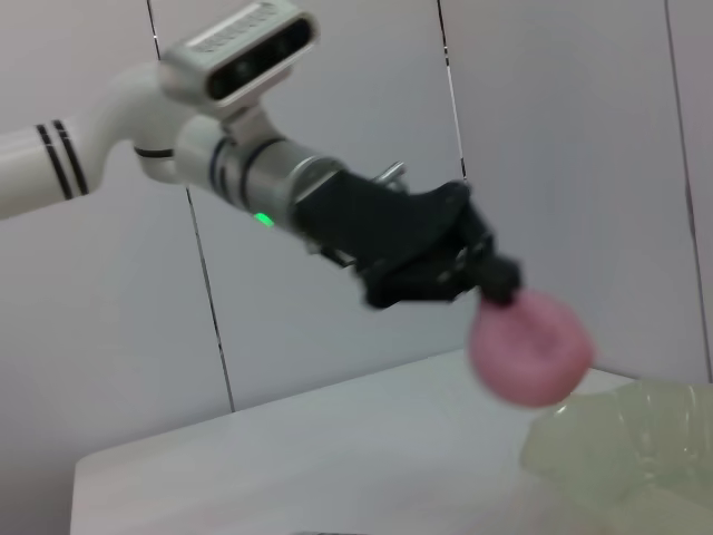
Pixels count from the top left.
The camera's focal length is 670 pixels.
Comparing the spot at (165,464) and the spot at (467,467), the smaller distance from the camera belongs to the spot at (467,467).
Comparing the spot at (673,83) and the green fruit plate at (624,451), the smaller distance from the camera belongs to the green fruit plate at (624,451).
Comparing the spot at (653,449) and the spot at (462,51), the smaller distance from the camera belongs to the spot at (653,449).
The picture puts the spot at (442,98) at a depth of 38.7 in.
In camera coordinates, the spot at (455,120) has a depth of 39.2 in.
The Euclidean distance from the green fruit plate at (624,451) to the spot at (442,98) measures 23.5 in.
The spot at (467,467) lies at a distance from the spot at (462,51) of about 23.3 in.
The straight-line distance between the spot at (455,120) and the spot at (673,83) is 15.1 in.
